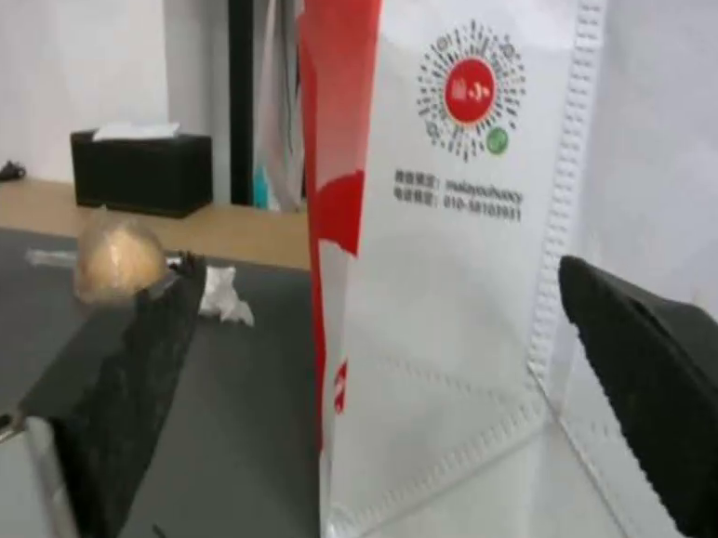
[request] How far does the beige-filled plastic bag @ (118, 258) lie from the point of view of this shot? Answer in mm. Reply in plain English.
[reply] Maybe 483 mm.
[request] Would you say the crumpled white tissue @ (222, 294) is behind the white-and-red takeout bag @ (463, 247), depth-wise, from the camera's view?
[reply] yes
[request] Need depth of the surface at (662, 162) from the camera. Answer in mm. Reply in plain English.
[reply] Close to 178 mm.
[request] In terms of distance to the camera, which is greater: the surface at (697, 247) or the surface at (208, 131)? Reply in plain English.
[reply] The surface at (208, 131), it's more distant.
